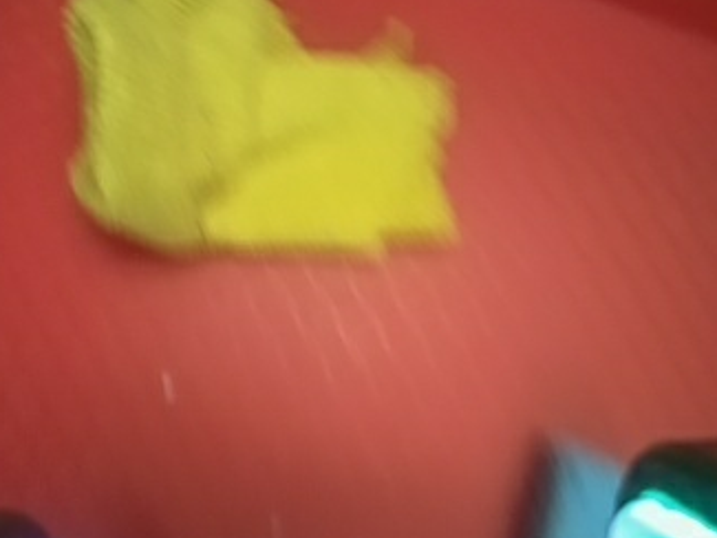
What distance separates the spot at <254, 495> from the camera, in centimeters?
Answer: I'd say 16.1 centimeters.
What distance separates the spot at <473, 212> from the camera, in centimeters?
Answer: I'd say 17.5 centimeters.
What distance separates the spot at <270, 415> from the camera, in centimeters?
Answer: I'd say 16.3 centimeters.
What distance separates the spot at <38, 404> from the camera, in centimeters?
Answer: I'd say 15.8 centimeters.
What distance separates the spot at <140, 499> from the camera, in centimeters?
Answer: I'd say 15.8 centimeters.
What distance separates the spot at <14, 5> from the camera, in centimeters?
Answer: I'd say 17.0 centimeters.
